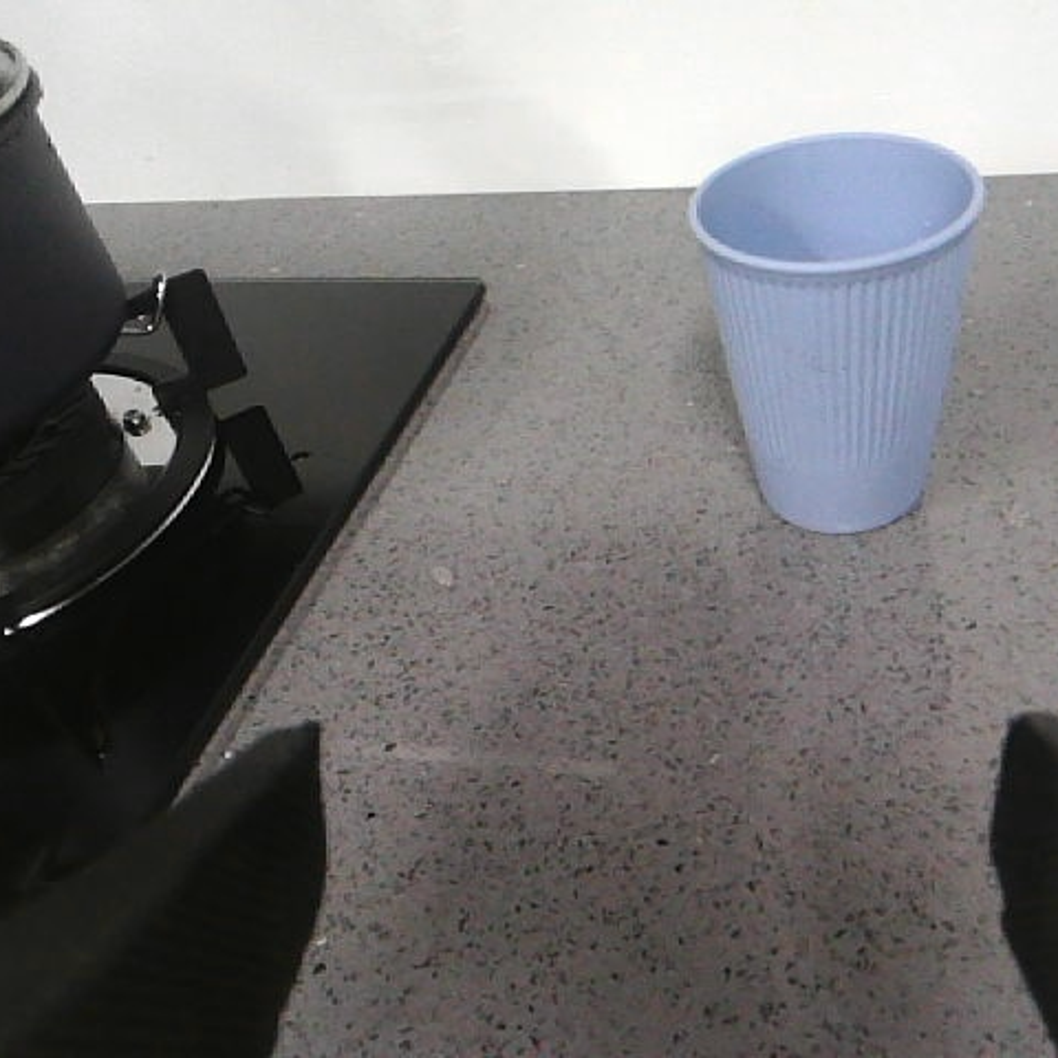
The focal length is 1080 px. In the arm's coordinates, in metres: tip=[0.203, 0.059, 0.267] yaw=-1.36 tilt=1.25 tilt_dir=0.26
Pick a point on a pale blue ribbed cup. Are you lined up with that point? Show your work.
Pale blue ribbed cup: at (834, 236)
Spot straight below the gripper: below the image
Error right in the image ≈ 0.047 m
Error up in the image ≈ 0.250 m
Image right, in the arm's axes = (cos(yaw), sin(yaw)) = (cos(-1.36), sin(-1.36)) = (0.209, -0.978)
Image up, in the arm's axes = (-sin(yaw), cos(yaw)) = (0.978, 0.209)
Move = error right · image right + error up · image up = 0.047 · (0.209, -0.978) + 0.250 · (0.978, 0.209) = (0.254, 0.006) m
Goal = tip + move = (0.203, 0.059) + (0.254, 0.006) = (0.457, 0.065) m
Distance to move = √(0.254² + 0.006²) = 0.254 m
Lined up (within 0.02 m)? 0.254 ≥ 0.02, so no
